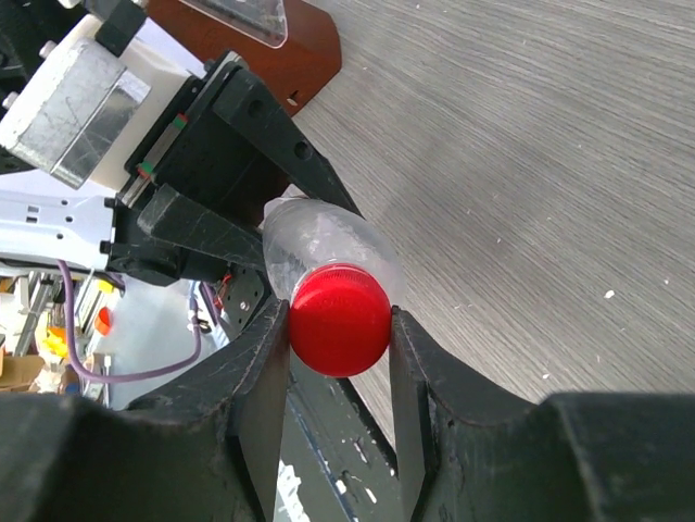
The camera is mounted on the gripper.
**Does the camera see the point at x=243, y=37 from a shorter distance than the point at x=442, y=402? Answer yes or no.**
no

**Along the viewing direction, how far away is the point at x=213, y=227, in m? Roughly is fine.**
0.21m

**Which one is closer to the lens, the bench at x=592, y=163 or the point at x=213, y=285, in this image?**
the bench at x=592, y=163

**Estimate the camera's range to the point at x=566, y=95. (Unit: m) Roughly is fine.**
0.31m

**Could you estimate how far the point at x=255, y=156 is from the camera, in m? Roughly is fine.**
0.23m

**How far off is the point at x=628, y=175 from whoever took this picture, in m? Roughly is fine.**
0.27m

